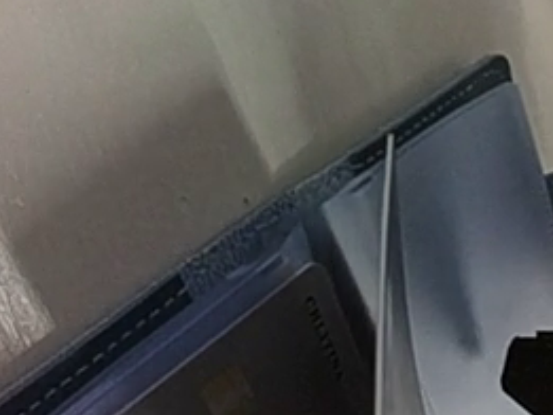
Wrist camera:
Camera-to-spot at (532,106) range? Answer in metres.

Estimated at 0.192 metres.

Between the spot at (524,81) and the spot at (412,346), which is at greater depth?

The spot at (524,81) lies farther out.

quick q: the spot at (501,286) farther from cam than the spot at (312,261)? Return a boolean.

True

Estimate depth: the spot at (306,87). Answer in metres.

Roughly 0.138 metres from the viewpoint.

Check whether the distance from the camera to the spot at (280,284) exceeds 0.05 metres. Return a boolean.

True

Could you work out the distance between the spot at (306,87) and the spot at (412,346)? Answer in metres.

About 0.053 metres.

